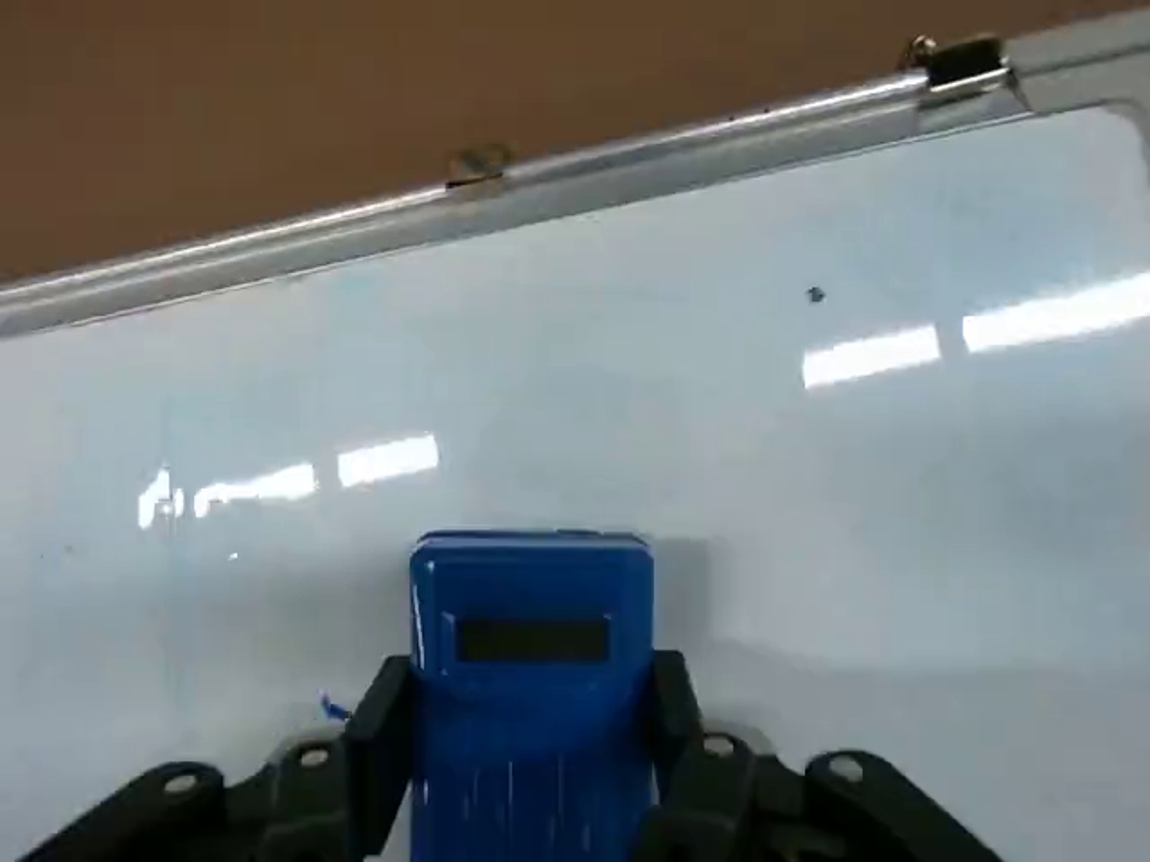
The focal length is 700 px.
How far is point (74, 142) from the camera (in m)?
0.23
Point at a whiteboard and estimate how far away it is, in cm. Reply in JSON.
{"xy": [884, 480], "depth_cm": 16.6}
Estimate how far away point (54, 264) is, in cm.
22.8
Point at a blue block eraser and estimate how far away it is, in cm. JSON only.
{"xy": [529, 620], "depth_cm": 13.9}
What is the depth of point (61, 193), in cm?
23.0
